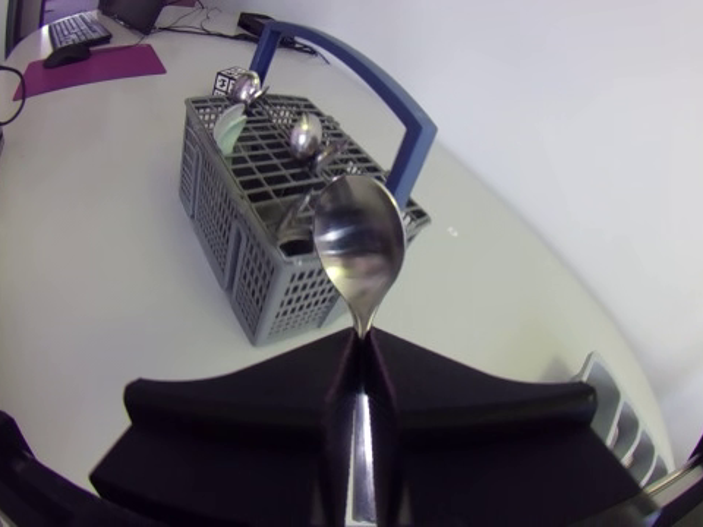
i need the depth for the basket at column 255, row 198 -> 8.5 in
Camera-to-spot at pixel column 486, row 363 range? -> 14.0 in
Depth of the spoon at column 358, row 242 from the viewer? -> 3.9 in
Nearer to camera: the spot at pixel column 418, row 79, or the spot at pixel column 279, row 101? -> the spot at pixel column 279, row 101
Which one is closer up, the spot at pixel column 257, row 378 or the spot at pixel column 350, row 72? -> the spot at pixel column 257, row 378
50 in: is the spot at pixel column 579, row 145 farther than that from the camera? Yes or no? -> no
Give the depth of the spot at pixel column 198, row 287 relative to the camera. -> 11.2 in
